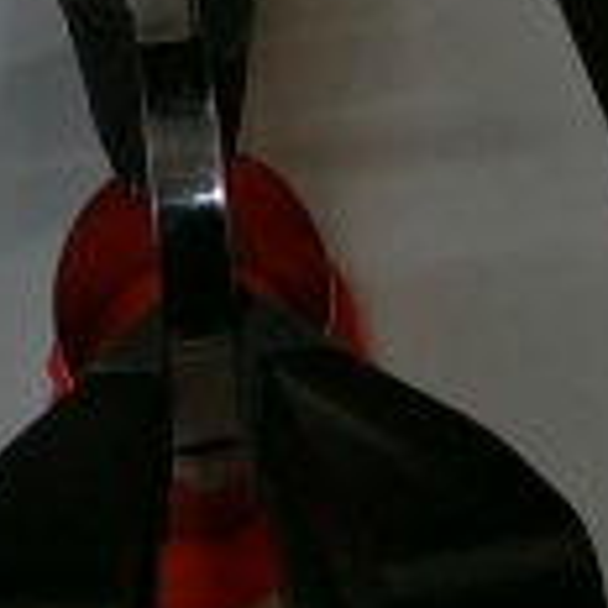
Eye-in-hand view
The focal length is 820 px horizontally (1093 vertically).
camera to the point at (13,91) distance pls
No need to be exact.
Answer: The camera is 0.22 meters from the point at (13,91).
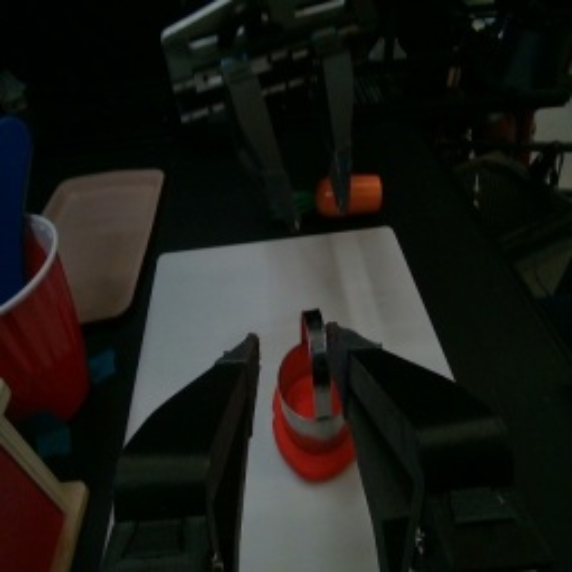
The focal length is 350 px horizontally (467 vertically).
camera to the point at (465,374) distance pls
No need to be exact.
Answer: The camera is 0.30 meters from the point at (465,374).
